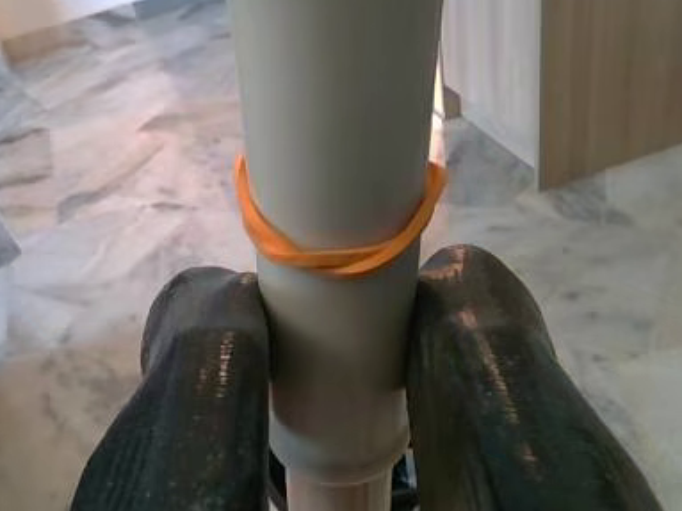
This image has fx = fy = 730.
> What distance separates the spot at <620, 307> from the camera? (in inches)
46 inches
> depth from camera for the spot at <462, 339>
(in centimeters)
8 centimeters
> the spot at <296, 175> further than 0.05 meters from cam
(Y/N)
Y
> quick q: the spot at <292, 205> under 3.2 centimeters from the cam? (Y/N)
N
